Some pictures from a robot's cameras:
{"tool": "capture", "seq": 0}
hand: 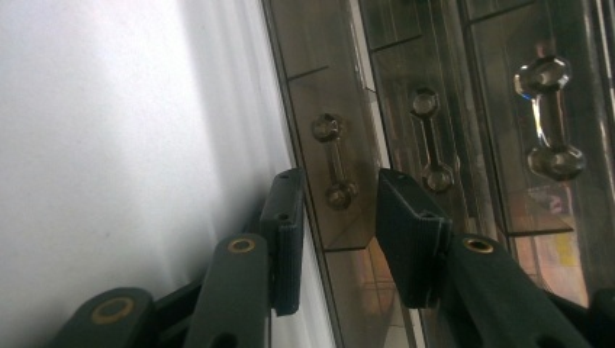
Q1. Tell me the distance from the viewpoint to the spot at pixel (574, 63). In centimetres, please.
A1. 9.2 centimetres

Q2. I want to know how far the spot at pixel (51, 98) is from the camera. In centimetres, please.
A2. 5.2 centimetres

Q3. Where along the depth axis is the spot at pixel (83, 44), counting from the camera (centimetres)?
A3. 5.8 centimetres

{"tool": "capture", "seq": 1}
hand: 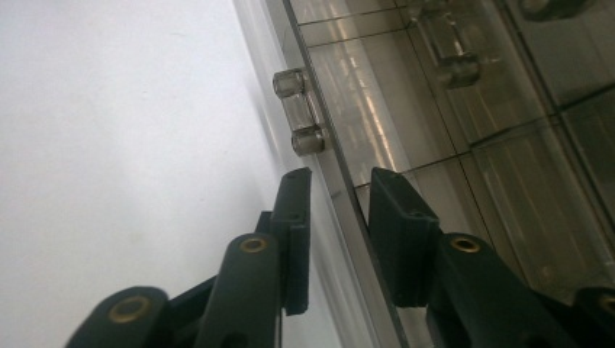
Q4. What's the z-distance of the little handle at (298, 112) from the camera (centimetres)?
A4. 11.8 centimetres

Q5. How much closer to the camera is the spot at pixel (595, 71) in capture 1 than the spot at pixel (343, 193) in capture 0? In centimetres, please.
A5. 5.0 centimetres

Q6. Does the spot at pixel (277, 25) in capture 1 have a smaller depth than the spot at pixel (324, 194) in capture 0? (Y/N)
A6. N

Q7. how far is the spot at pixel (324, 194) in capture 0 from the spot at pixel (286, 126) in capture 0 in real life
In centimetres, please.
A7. 3.1 centimetres

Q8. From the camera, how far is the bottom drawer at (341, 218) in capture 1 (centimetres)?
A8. 11.9 centimetres

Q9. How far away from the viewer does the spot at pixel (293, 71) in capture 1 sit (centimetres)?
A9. 11.2 centimetres

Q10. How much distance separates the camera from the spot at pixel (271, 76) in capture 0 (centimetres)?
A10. 12.6 centimetres

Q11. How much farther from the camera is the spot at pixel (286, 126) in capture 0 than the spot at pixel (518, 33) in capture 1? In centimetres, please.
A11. 4.3 centimetres

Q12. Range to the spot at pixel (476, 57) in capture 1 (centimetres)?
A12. 9.8 centimetres

